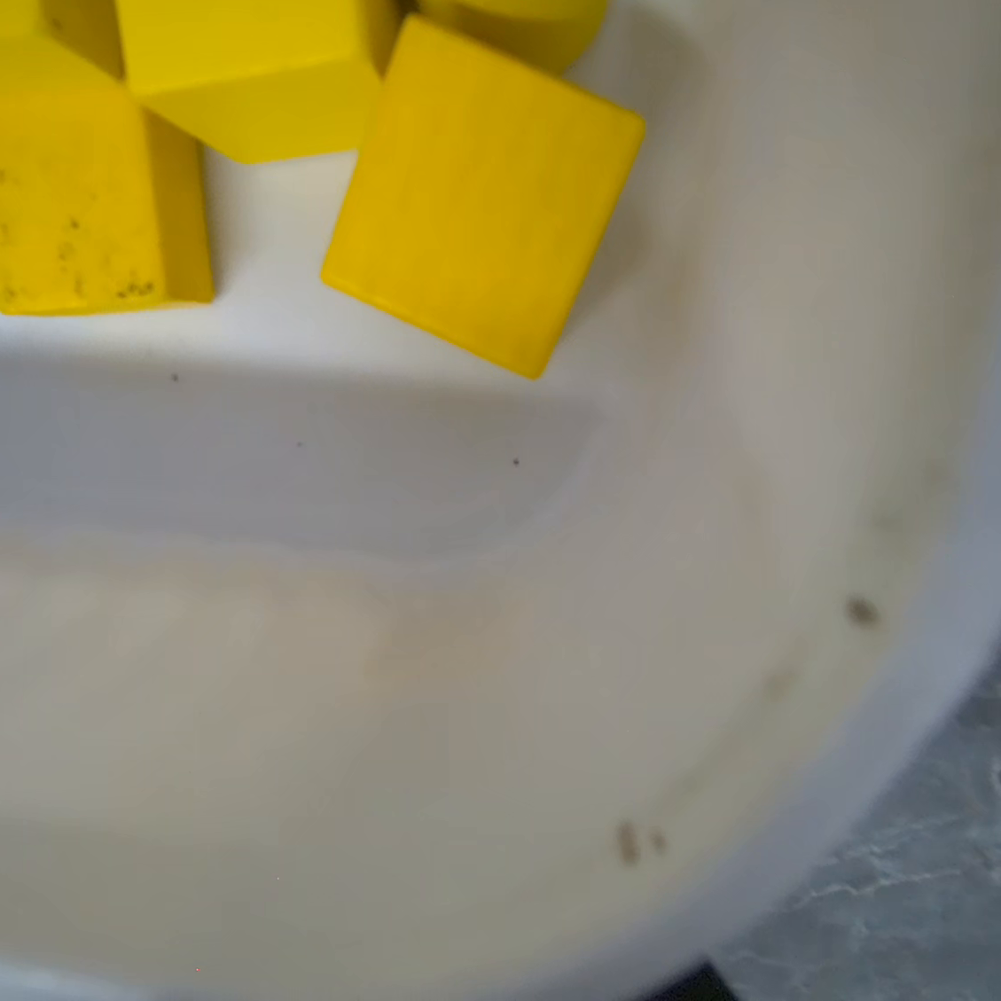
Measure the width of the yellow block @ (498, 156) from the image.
2.8 centimeters

